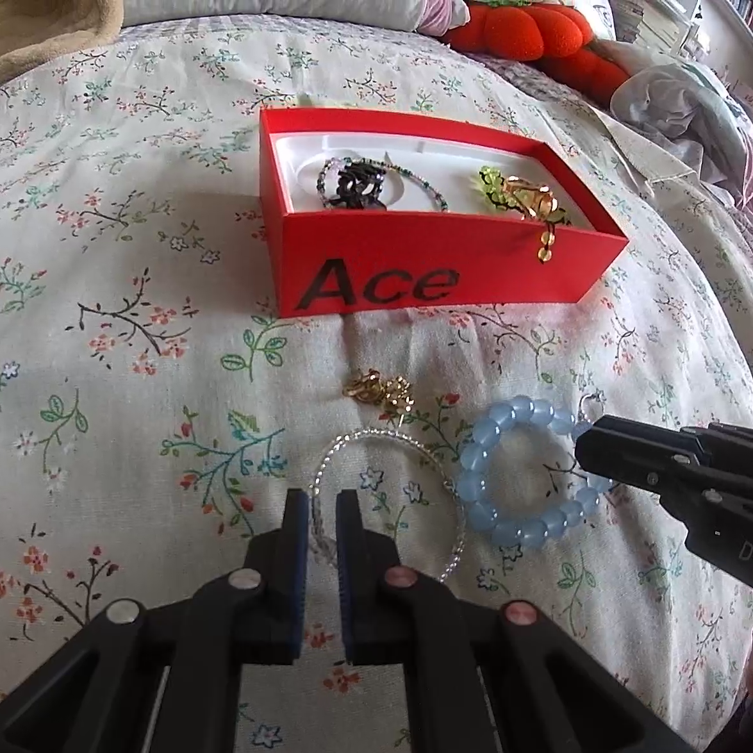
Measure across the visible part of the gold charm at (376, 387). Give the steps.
Physical size ~ 2.6 cm
Opposite edges: (356, 376), (412, 408)
Size in pixels = sqrt((412 - 356)**2 + (408 - 376)**2) = 64 px
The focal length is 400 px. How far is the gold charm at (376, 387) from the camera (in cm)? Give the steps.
Distance = focal length * physical size / size in pixels = 400 * 2.6 / 64 = 16.2 cm
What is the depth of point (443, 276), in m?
0.157
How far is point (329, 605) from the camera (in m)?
0.118
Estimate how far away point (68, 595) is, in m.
0.106
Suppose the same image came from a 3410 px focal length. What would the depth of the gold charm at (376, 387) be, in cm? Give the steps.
Distance = focal length * physical size / size in pixels = 3410 * 2.6 / 64 = 138.5 cm
